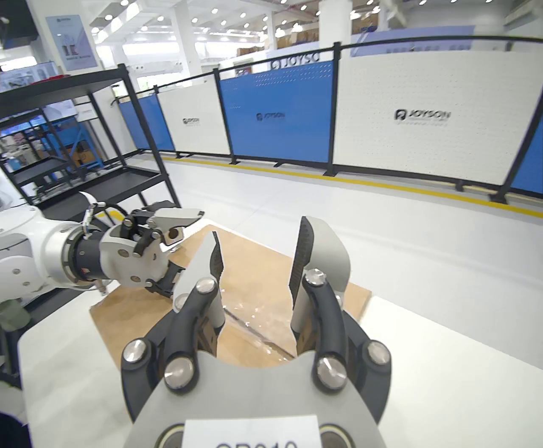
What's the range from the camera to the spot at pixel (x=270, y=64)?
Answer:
Approximately 1998 millimeters.
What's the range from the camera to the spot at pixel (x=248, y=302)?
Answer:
Approximately 256 millimeters.
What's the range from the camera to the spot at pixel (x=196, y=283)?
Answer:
Approximately 84 millimeters.
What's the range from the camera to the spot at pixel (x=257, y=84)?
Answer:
Approximately 2155 millimeters.
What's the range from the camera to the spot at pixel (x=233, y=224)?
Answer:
Approximately 1700 millimeters.
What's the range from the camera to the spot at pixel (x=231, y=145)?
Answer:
Approximately 2798 millimeters.
